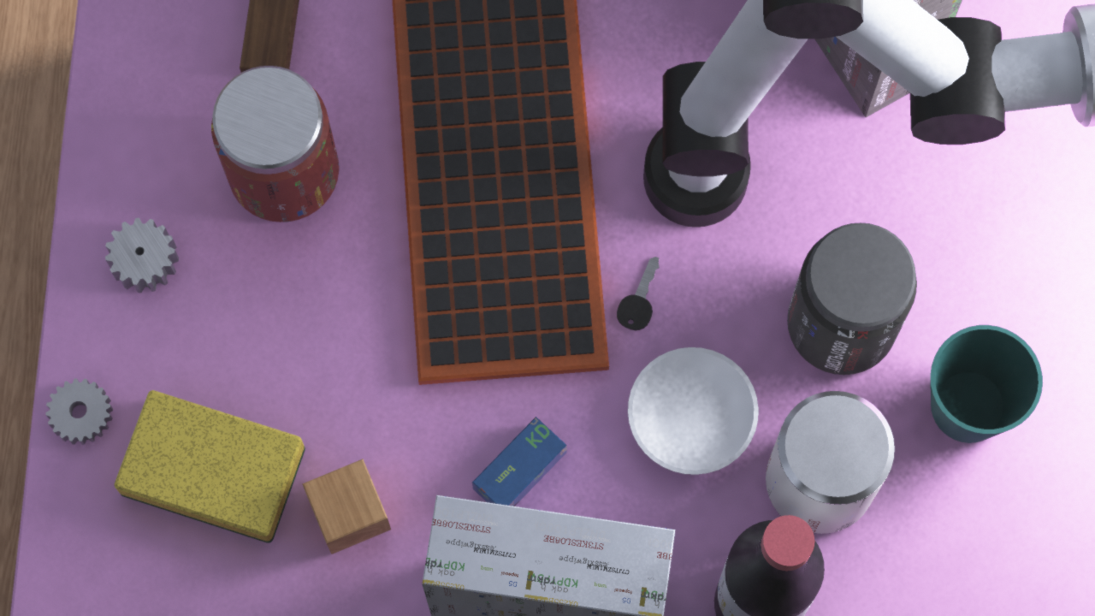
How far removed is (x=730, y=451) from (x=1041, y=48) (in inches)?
14.82

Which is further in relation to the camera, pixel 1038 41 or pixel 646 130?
pixel 646 130

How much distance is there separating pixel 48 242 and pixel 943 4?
51.85 inches

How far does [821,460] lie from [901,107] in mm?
307

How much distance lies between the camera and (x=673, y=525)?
5.814 ft

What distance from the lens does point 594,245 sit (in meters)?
1.810

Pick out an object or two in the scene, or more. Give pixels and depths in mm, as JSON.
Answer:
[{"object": "bottle", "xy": [771, 571], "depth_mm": 1563}, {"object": "cup", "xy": [984, 383], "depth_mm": 1794}]

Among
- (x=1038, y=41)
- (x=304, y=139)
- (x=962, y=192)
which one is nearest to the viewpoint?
(x=1038, y=41)

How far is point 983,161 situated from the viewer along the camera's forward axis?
1.840 meters

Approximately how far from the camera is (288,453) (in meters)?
1.757

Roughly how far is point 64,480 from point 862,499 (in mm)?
538

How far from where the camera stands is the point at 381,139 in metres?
1.845

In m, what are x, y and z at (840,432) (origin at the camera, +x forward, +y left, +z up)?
(1.676, -0.186, -0.079)

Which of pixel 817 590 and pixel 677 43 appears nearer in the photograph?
pixel 817 590

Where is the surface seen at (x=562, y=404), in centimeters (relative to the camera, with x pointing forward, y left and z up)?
(179.4, -1.0, -6.6)

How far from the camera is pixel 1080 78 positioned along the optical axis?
1538mm

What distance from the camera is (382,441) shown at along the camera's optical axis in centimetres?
178.8

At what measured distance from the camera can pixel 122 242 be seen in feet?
5.917
